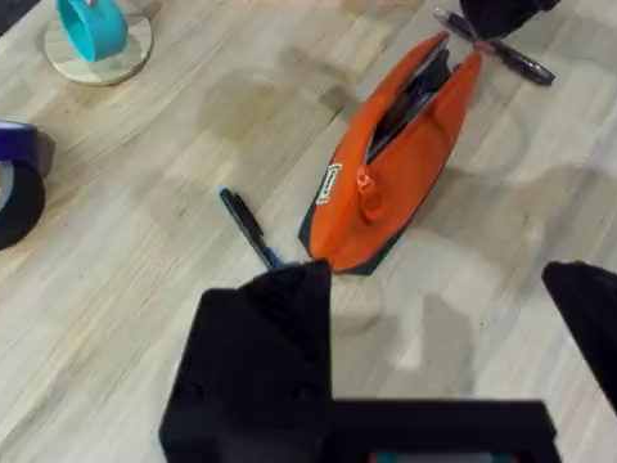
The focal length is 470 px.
- I want to know how far the bag at (424, 151) is from the camera. Answer in cm.
- The depth is 37.3 centimeters.
- Say the depth of the point at (13, 333). Answer in cm.
- Depth: 40.6 centimeters.
- What distance is the point at (157, 391) from the camera at? Answer in cm.
- Its depth is about 39.5 centimeters.
- How far off is the point at (77, 34) from whoever took this picture? Answer in cm.
- I'd estimate 42.6 centimeters.
- Am I right that the point at (383, 108) is closer to the camera than the point at (73, 64), or not? (yes/no)
- Yes
- Distance from the point at (383, 108) to the bag at (424, 151)? Answer in cm.
- Estimated: 5.0 centimeters.
